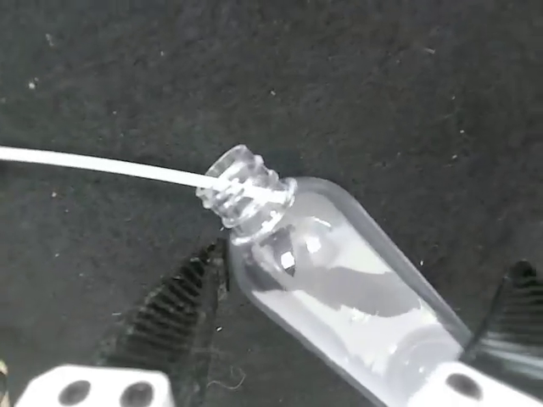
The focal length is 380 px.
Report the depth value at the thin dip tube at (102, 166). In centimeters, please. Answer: 12.0 cm
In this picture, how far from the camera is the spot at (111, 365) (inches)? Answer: 3.1 in
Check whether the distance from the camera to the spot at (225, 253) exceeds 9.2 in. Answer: no
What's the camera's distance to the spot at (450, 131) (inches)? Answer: 4.8 in
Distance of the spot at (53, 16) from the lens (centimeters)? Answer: 10.2 cm
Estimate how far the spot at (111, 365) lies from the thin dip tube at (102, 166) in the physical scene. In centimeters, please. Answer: 6.2 cm
